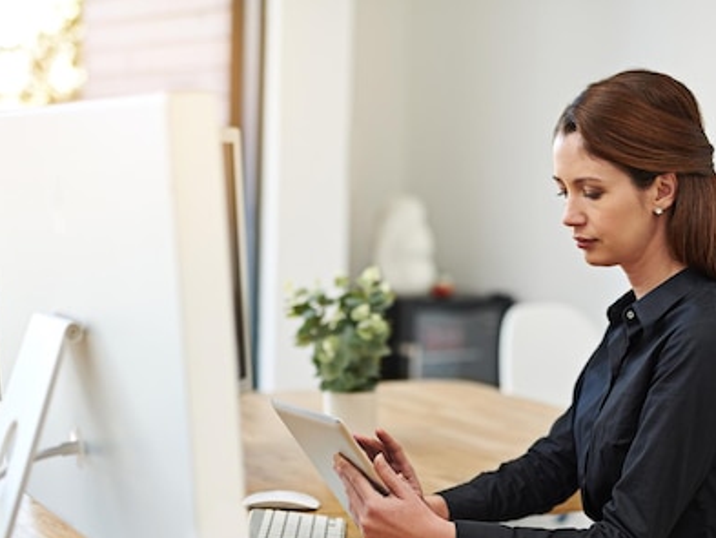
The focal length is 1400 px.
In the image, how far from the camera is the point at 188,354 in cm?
122

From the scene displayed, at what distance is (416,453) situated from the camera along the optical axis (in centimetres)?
261

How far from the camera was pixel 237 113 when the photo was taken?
16.6ft

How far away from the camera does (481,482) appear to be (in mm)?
2117

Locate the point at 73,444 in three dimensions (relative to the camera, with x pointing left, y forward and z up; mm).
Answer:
(308, 1523, -190)

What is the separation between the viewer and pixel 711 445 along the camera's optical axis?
1.74 meters

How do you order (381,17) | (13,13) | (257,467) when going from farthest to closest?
(381,17) → (13,13) → (257,467)

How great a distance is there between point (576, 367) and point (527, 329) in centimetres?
19

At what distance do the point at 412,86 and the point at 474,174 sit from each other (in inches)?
19.6

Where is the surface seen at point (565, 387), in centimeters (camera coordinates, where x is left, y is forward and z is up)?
(-59, 393, -34)

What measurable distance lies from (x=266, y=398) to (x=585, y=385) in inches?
47.2

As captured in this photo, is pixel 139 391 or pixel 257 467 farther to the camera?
pixel 257 467

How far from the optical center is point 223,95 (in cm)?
503

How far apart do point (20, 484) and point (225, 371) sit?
32 centimetres

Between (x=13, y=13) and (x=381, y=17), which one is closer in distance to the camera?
(x=13, y=13)

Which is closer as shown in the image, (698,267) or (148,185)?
(148,185)

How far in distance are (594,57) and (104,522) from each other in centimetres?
381

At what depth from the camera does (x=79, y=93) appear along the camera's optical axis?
4.89m

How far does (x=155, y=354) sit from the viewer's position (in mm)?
1282

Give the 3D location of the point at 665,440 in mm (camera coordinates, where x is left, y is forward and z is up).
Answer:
(-384, 1721, -213)

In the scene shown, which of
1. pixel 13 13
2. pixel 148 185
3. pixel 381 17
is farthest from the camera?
pixel 381 17

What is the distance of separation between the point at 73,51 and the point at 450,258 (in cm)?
170

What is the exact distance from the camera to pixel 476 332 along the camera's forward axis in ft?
16.9
